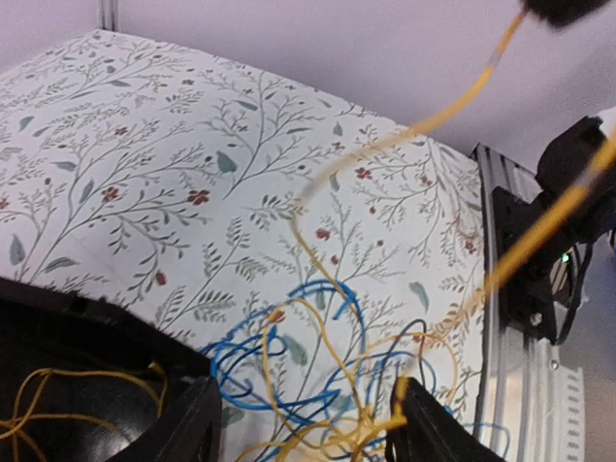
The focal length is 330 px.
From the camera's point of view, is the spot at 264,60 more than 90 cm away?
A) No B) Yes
A
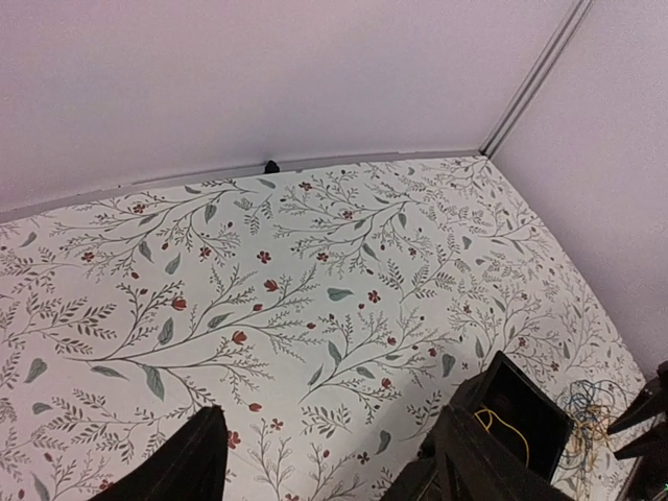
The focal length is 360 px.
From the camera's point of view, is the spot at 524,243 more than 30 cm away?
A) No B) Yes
B
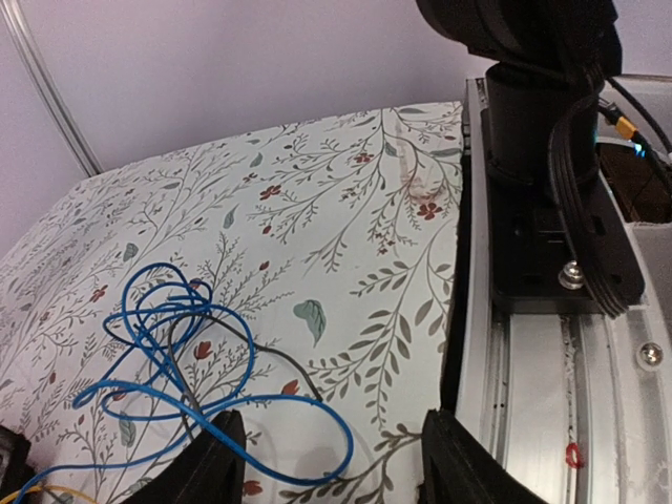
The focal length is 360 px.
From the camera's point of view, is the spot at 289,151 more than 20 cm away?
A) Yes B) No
A
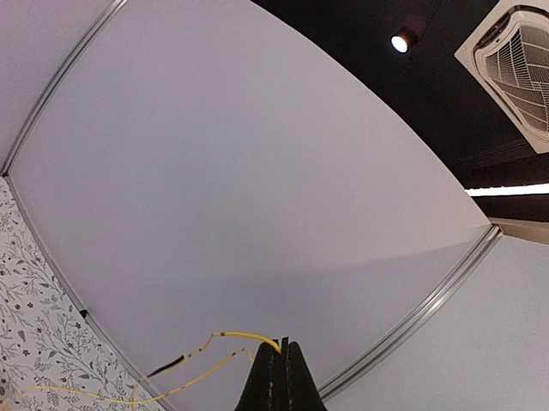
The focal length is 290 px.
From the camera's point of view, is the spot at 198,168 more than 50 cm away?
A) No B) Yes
B
